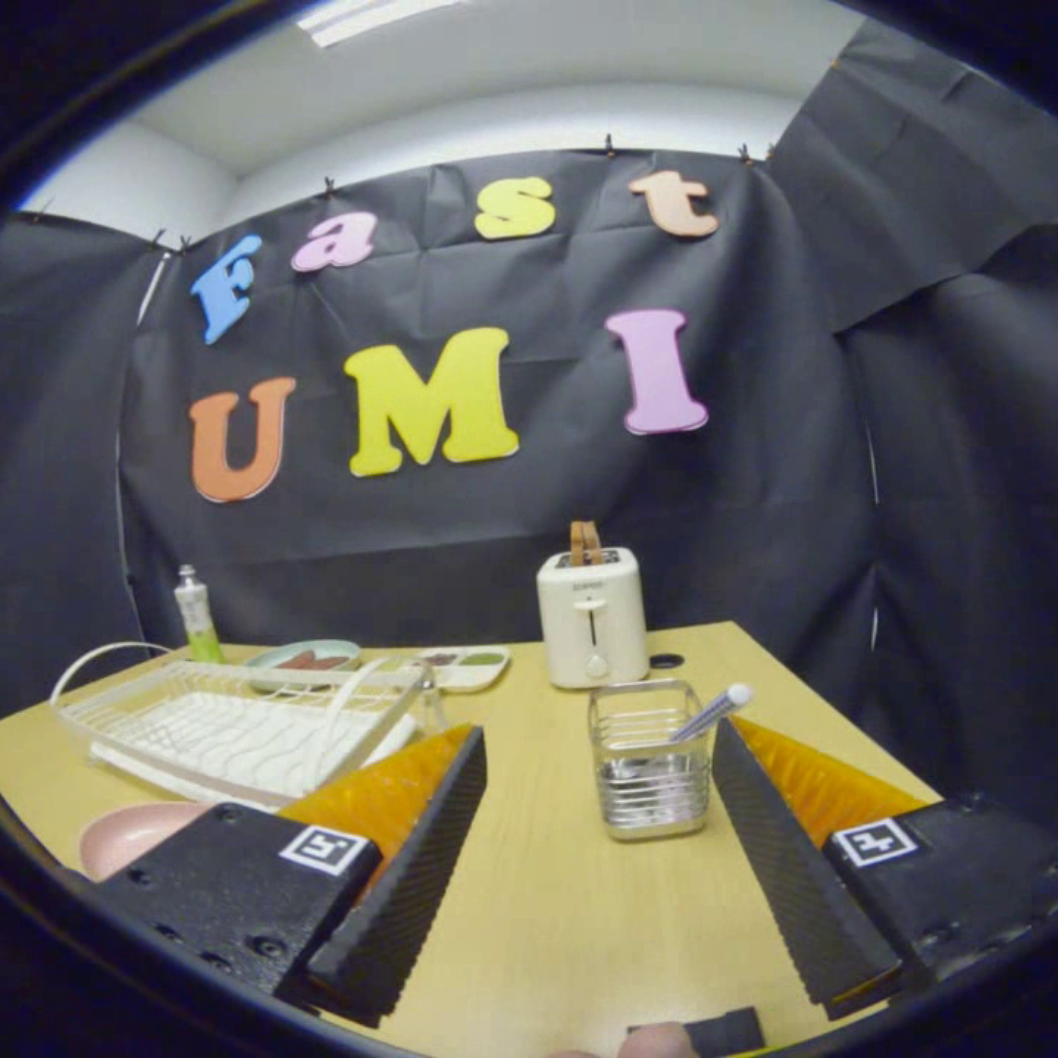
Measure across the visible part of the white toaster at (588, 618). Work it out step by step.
True span ≈ 12.0 cm
Edges: (543, 624), (642, 612)
Span in the image = √((642 − 543)² + (624 − 612)²) = 100 px
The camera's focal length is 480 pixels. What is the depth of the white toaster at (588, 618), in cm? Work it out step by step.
Depth = focal length × true span / span in the image = 480 × 12.0 / 100 = 57.6 cm
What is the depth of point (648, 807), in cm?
25.5
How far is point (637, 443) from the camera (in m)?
0.891
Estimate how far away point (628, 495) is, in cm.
89.8
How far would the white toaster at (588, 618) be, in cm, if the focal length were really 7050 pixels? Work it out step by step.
Depth = focal length × true span / span in the image = 7050 × 12.0 / 100 = 846.0 cm
